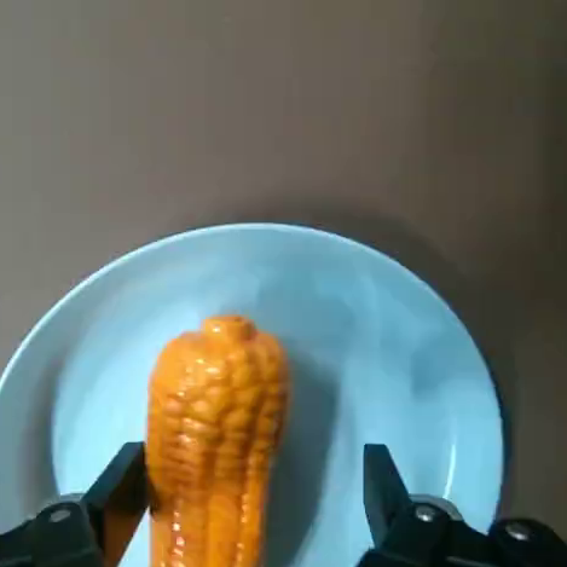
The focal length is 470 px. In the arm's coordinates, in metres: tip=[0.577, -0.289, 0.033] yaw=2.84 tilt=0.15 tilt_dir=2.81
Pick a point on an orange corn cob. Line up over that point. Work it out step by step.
Orange corn cob: at (217, 423)
Where the gripper would land: (258, 456)
Offset right in the image ≈ -0.013 m
Offset up in the image ≈ 0.019 m
Image right, in the arm's axes = (cos(yaw), sin(yaw)) = (cos(2.84), sin(2.84)) = (-0.955, 0.297)
Image up, in the arm's axes = (-sin(yaw), cos(yaw)) = (-0.297, -0.955)
Move = offset right * image right + offset up * image up = -0.013 * (-0.955, 0.297) + 0.019 * (-0.297, -0.955) = (0.007, -0.022) m
Target = tip + move = (0.577, -0.289) + (0.007, -0.022) = (0.584, -0.311) m
Length of the move = sqrt(0.007^2 + (-0.022)^2) = 0.023 m
Already lined up (within 0.02 m)? 0.023 >= 0.02, so no
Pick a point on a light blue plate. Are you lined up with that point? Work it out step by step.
Light blue plate: at (404, 363)
Where the gripper would land: (258, 456)
Offset right in the image ≈ 0.059 m
Offset up in the image ≈ 0.023 m
Image right, in the arm's axes = (cos(yaw), sin(yaw)) = (cos(2.84), sin(2.84)) = (-0.955, 0.297)
Image up, in the arm's axes = (-sin(yaw), cos(yaw)) = (-0.297, -0.955)
Move = offset right * image right + offset up * image up = 0.059 * (-0.955, 0.297) + 0.023 * (-0.297, -0.955) = (-0.063, -0.004) m
Target = tip + move = (0.577, -0.289) + (-0.063, -0.004) = (0.514, -0.293) m
Length of the move = sqrt((-0.063)^2 + (-0.004)^2) = 0.063 m
Lined up (within 0.02 m)? 0.063 >= 0.02, so no
